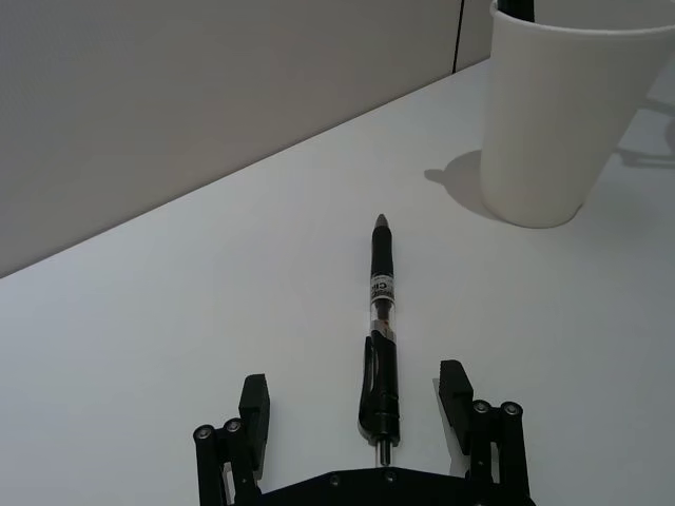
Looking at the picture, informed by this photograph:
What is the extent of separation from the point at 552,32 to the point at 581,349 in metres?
0.14

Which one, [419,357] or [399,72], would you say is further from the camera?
[399,72]

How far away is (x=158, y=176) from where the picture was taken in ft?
0.87

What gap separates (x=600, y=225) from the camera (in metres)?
0.25

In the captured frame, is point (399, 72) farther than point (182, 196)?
Yes

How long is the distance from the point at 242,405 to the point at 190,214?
0.465 ft

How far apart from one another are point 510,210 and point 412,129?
0.421 feet

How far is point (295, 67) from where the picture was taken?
0.30m

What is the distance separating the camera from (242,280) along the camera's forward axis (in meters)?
0.22

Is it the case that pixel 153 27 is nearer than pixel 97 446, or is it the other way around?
pixel 97 446

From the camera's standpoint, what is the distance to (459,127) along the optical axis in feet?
1.14

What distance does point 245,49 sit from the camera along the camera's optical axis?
0.865 feet

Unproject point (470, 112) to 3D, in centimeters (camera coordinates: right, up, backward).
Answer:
(11.6, 11.9, -36.5)

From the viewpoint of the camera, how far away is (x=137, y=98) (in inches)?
9.16

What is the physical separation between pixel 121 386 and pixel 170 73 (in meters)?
0.17

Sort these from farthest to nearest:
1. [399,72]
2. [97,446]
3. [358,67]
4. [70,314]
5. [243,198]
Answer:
[399,72] > [358,67] > [243,198] > [70,314] > [97,446]

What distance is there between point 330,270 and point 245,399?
88 millimetres

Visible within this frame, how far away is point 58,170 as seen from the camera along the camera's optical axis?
22.2 cm

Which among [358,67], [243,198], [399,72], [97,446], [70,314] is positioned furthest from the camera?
[399,72]

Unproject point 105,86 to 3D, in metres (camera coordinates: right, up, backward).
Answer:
(-0.124, 0.085, -0.219)

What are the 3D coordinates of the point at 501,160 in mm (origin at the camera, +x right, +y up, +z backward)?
(91, 48, -233)

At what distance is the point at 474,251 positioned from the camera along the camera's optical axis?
0.779 feet
